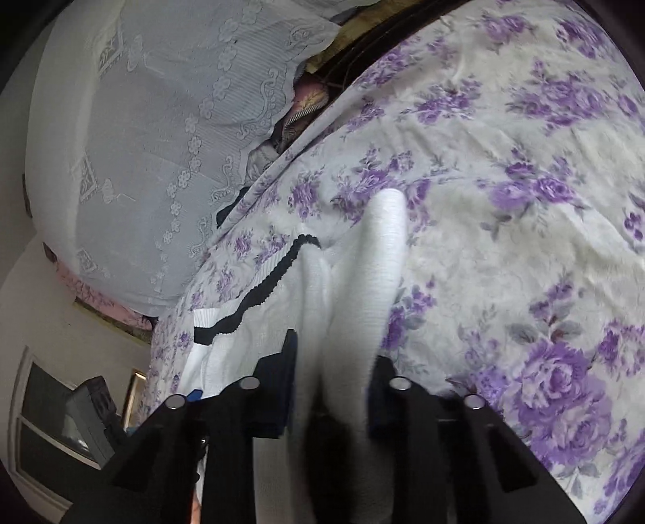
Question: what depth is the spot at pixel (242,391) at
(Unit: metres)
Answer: Its depth is about 0.076 metres.

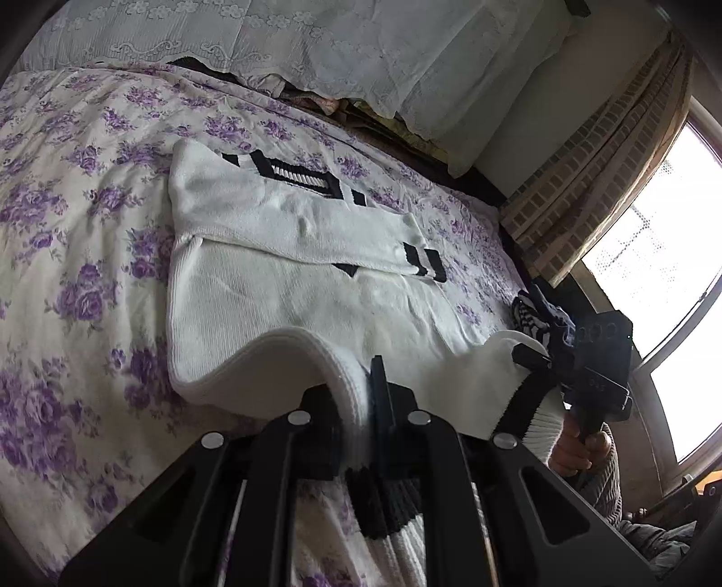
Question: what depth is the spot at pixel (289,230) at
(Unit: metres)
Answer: Its depth is about 0.259 metres.

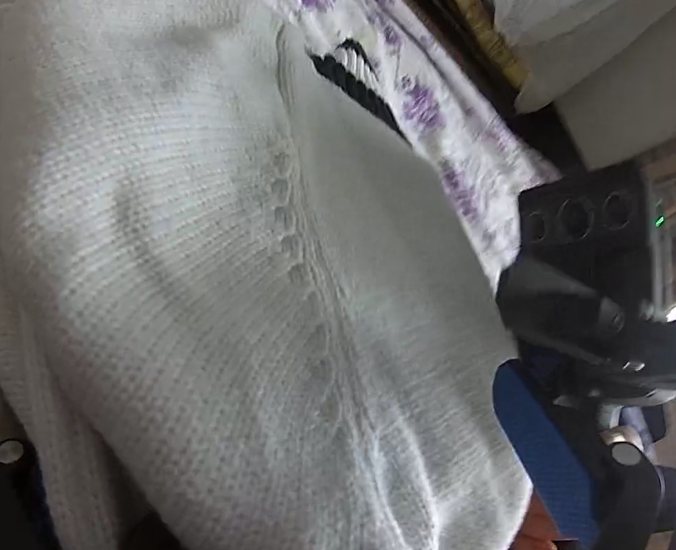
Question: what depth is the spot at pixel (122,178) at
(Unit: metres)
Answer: Its depth is about 0.070 metres.

